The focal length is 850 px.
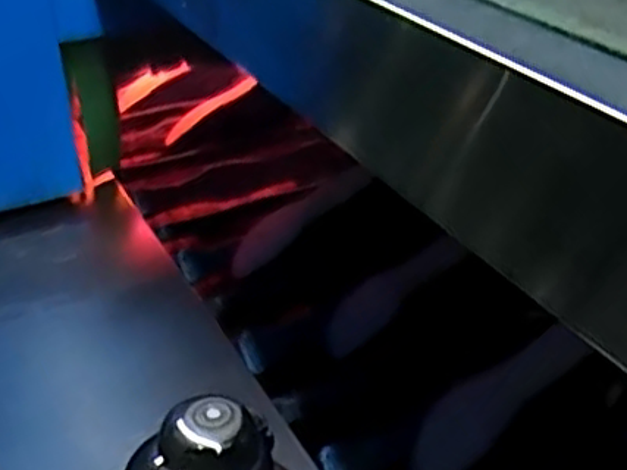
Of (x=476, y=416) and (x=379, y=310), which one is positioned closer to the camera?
(x=476, y=416)

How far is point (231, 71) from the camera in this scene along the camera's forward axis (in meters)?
1.280

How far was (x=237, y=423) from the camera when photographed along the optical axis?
440mm

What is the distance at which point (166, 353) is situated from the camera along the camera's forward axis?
81.1 cm

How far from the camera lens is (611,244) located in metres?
0.498

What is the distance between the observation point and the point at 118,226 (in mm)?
1069

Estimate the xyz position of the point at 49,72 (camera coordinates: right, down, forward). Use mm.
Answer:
(-289, -178, 941)

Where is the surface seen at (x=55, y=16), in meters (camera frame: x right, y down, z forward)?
(-0.269, -0.228, 0.896)

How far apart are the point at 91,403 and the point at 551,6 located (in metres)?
0.541

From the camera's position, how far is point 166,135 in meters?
1.226

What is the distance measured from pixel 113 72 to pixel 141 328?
311mm

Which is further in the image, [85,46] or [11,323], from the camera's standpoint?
[85,46]

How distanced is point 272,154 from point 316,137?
0.068 meters

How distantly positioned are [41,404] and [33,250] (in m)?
0.241

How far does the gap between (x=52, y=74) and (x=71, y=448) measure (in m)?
0.426

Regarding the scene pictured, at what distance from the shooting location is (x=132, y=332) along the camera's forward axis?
0.831 meters

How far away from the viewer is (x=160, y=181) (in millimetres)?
1176

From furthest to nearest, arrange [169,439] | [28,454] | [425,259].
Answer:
[425,259], [28,454], [169,439]

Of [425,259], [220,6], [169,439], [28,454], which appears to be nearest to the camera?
[169,439]

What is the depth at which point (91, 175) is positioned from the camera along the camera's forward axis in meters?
1.032

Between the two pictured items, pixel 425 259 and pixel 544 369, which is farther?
pixel 425 259

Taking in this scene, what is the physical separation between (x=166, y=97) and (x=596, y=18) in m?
0.966

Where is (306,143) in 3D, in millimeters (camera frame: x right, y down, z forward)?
(-10, -130, 1205)
